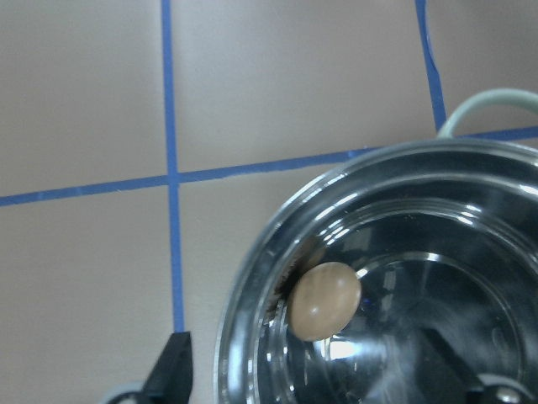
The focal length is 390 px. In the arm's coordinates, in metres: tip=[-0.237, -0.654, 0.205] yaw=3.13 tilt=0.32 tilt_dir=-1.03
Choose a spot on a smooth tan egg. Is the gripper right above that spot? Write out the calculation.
Smooth tan egg: pixel (324, 300)
Spot straight below the gripper: (317, 313)
Offset right in the picture ≈ 0.004 m
Offset up in the picture ≈ 0.008 m
Picture right, in the arm's axes = (cos(yaw), sin(yaw)) = (cos(3.13), sin(3.13)) = (-1.000, 0.012)
Picture up, in the arm's axes = (-sin(yaw), cos(yaw)) = (-0.012, -1.000)
Move = offset right * picture right + offset up * picture up = 0.004 * (-1.000, 0.012) + 0.008 * (-0.012, -1.000) = (-0.004, -0.008) m
Target = tip + move = (-0.237, -0.654) + (-0.004, -0.008) = (-0.241, -0.662) m
Distance to move = sqrt((-0.004)^2 + (-0.008)^2) = 0.009 m
Lined up (within 0.02 m)? 0.009 < 0.02, so yes
